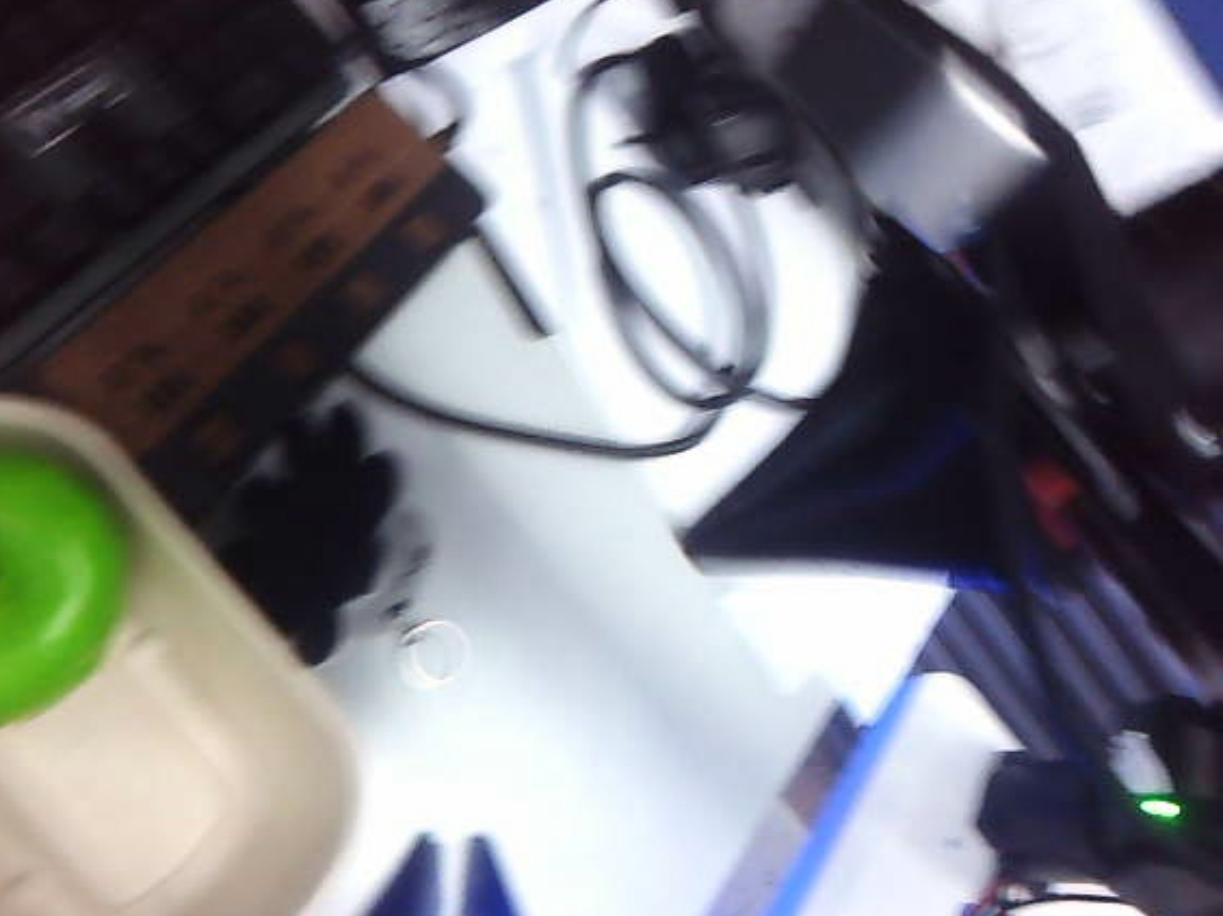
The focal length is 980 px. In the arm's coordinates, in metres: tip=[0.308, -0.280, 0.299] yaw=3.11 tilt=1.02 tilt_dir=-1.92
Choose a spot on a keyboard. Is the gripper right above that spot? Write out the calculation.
Keyboard: at (57, 96)
Where the gripper would land: (130, 889)
Error right in the image ≈ -0.077 m
Error up in the image ≈ 0.248 m
Image right, in the arm's axes = (cos(yaw), sin(yaw)) = (cos(3.11), sin(3.11)) = (-1.000, 0.032)
Image up, in the arm's axes = (-sin(yaw), cos(yaw)) = (-0.032, -1.000)
Move = error right · image right + error up · image up = -0.077 · (-1.000, 0.032) + 0.248 · (-0.032, -1.000) = (0.069, -0.250) m
New position = tip + move = (0.308, -0.280) + (0.069, -0.250) = (0.377, -0.530) m
Length of the move = √(0.069² + (-0.250)²) = 0.259 m
Lined up (within 0.02 m)? 0.259 ≥ 0.02, so no
